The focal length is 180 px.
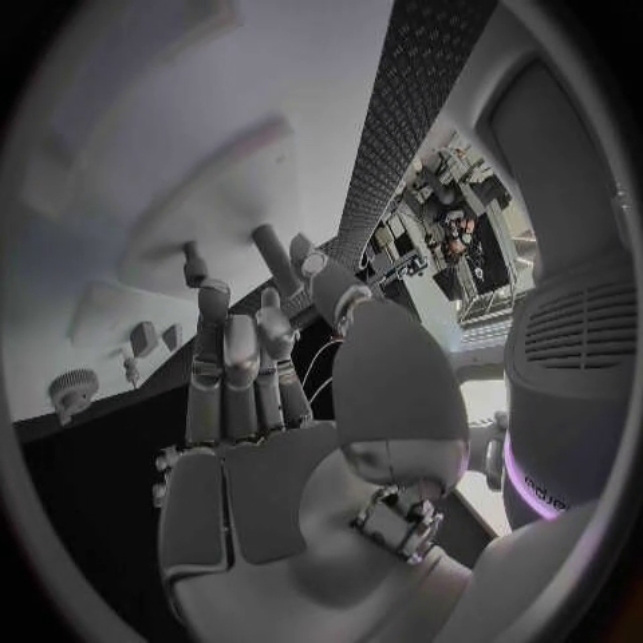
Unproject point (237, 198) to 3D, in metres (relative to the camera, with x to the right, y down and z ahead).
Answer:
(-0.042, -0.051, 0.081)

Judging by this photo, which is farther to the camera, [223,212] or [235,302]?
[235,302]

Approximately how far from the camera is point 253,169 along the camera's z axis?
0.237ft

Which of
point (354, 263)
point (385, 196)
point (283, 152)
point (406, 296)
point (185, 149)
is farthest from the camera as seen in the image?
point (406, 296)

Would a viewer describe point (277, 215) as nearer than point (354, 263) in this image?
Yes

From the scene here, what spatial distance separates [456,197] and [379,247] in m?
1.725

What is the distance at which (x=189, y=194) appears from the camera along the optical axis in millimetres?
61

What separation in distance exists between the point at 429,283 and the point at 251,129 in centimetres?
383.9

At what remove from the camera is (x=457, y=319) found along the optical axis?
3.049m

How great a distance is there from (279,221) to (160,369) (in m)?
0.285

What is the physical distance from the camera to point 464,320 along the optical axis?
2.919 m

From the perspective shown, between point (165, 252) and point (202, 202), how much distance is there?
0.107ft

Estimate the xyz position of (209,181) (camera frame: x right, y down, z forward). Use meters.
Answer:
(-0.047, -0.049, 0.062)

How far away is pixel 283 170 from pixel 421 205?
8.485 feet

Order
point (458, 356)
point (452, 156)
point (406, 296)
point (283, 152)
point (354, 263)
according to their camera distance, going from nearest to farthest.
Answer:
point (283, 152)
point (354, 263)
point (406, 296)
point (452, 156)
point (458, 356)

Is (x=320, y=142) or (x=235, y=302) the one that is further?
(x=235, y=302)

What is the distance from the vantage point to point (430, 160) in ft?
5.719

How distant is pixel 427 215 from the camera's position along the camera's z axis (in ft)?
6.359

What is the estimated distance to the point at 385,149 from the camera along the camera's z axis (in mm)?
122

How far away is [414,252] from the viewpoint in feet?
3.857

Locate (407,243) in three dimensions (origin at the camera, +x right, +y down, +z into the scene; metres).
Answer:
(0.742, -0.499, 1.297)

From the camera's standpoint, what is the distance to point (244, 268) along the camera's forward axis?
0.155 meters

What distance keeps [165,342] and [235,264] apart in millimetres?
94
